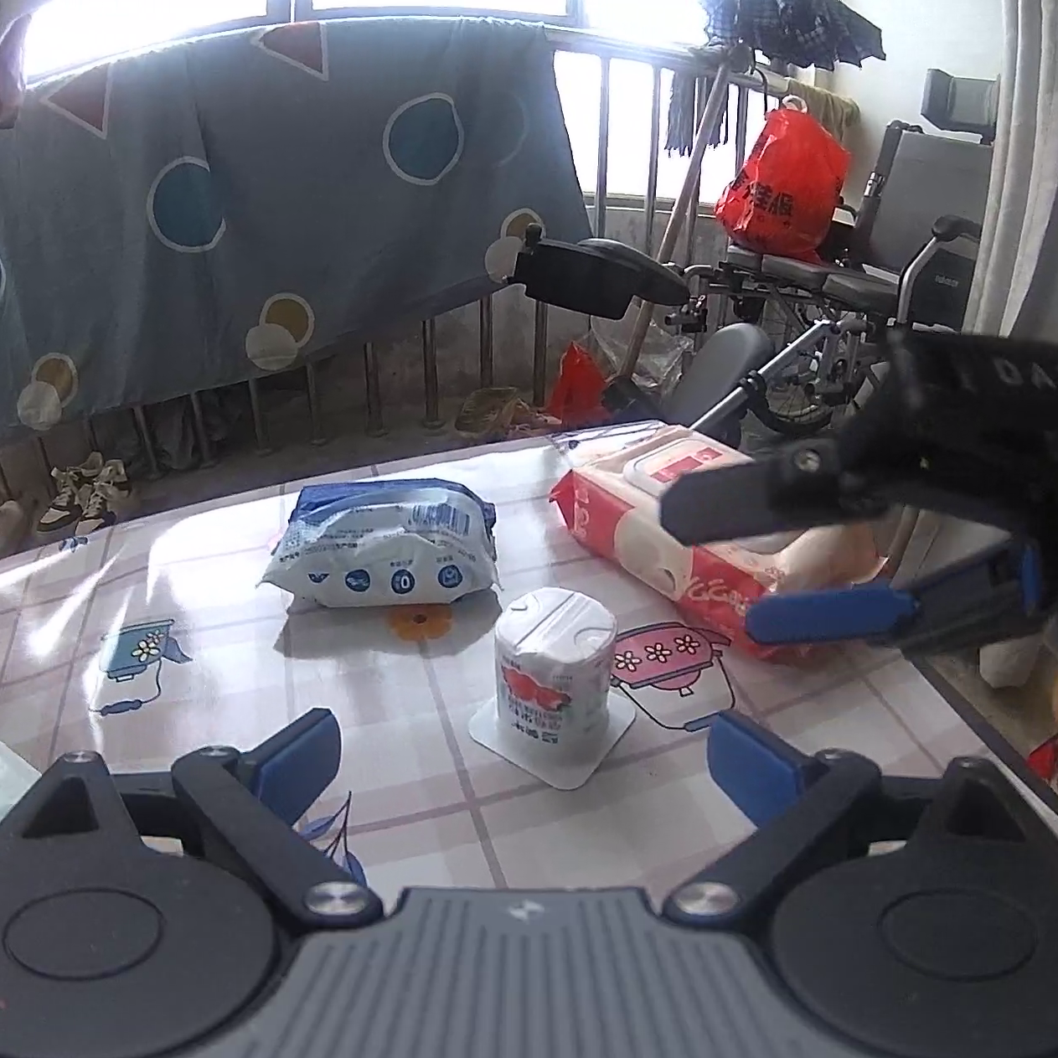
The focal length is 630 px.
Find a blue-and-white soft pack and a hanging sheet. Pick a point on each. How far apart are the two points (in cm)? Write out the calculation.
Blue-and-white soft pack: pixel (384, 549), depth ~ 32.7 cm
Hanging sheet: pixel (225, 227), depth ~ 103.2 cm
Offset in the image plane ~ 86.9 cm
Depth offset = 103.2 - 32.7 = 70.5 cm
Distance = sqrt(offset in the image plane**2 + depth offset**2) = sqrt(86.9**2 + 70.5**2) = 111.9 cm
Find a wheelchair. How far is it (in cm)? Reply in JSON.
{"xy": [812, 286], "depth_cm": 93.7}
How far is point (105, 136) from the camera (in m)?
0.82
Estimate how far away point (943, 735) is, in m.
0.27
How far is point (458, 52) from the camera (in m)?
0.99
